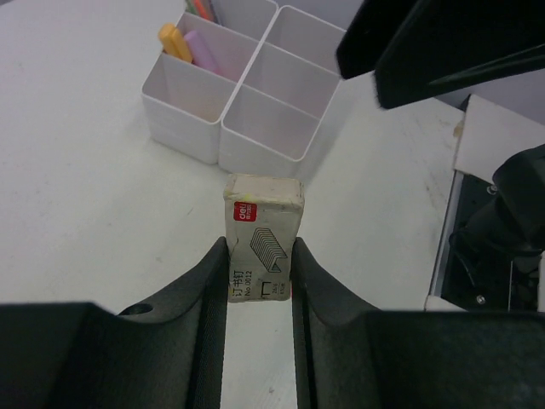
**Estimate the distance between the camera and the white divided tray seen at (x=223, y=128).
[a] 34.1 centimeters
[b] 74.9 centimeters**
[a]

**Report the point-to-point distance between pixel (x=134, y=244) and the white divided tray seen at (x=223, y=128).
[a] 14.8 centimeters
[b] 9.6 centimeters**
[a]

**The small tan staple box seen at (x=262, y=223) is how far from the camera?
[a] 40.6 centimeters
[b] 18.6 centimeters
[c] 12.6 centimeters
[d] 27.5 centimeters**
[c]

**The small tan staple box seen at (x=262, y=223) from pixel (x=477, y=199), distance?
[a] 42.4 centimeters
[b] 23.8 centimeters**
[a]

